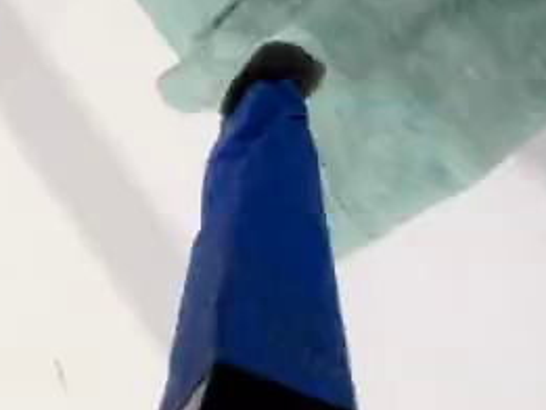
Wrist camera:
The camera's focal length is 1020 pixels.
Find which of point (385, 377) and point (24, 319) lies farther from the camera.
[A] point (385, 377) [B] point (24, 319)
[B]
Is point (538, 229) further back in the scene than point (80, 298)?
[A] Yes [B] No
[B]
From this vantage point, how far off is point (143, 291)?
[A] 140 millimetres [B] 269 millimetres [C] 517 millimetres [D] 994 millimetres
[B]
Please estimate how far point (80, 298) lies from point (385, 377).
[A] 181 millimetres [B] 94 millimetres
[B]
In terms of depth, which comes first from the camera: point (323, 28) or point (114, 155)?
[A] point (323, 28) [B] point (114, 155)
[A]
What's the as-the-crow-flies distance from point (143, 291) to point (24, 319)?
[A] 85 millimetres [B] 55 millimetres [C] 36 millimetres [D] 23 millimetres
[B]
